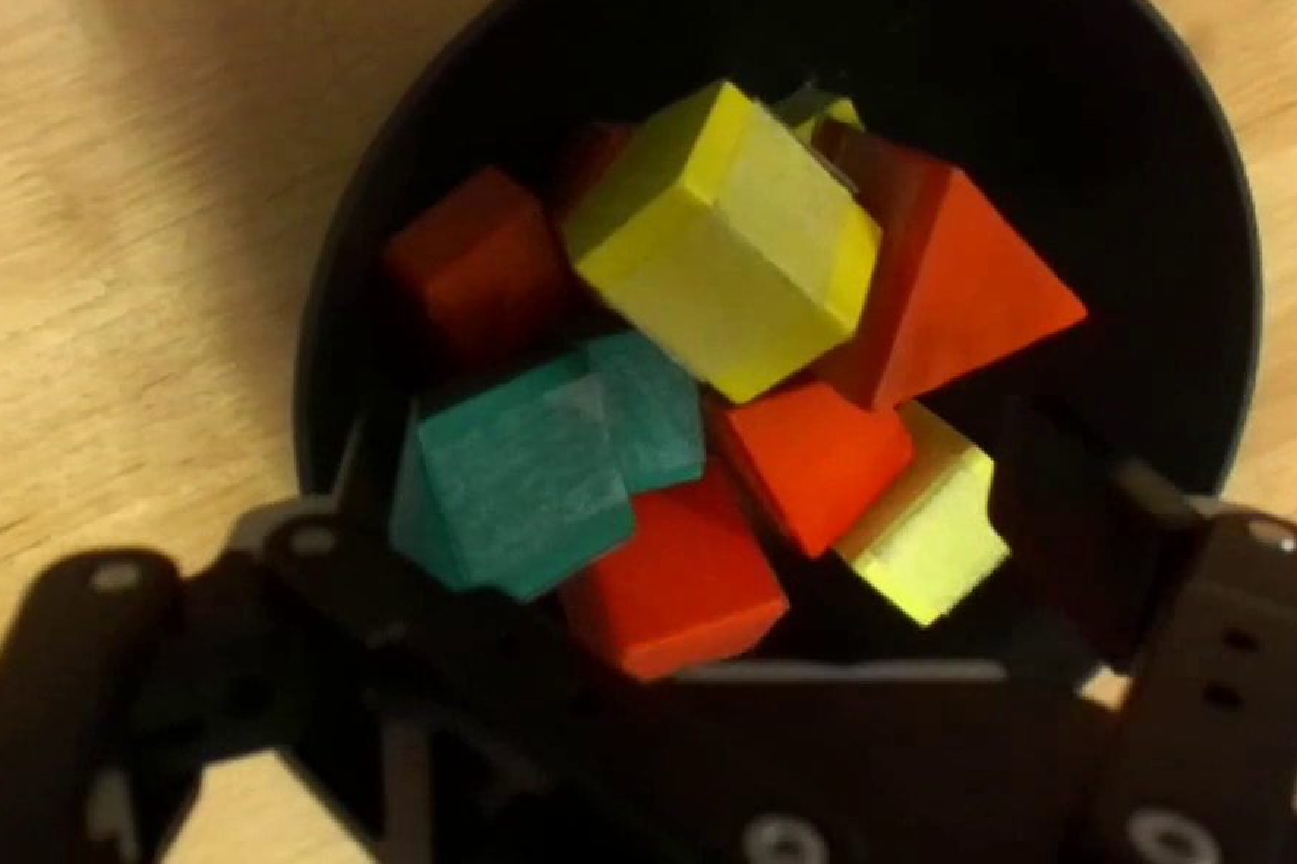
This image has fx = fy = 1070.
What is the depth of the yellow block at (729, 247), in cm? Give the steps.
Physical span ≈ 4.0 cm
Endpoints: (651, 339), (812, 151)
Apparent span = sqrt((812 - 651)^2 + (339 - 151)^2) = 248 px
Depth = focal length * physical span / apparent span = 1070 * 4.0 / 248 = 17.3 cm
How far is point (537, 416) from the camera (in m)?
0.181
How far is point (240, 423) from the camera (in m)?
0.236
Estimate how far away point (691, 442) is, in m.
0.196
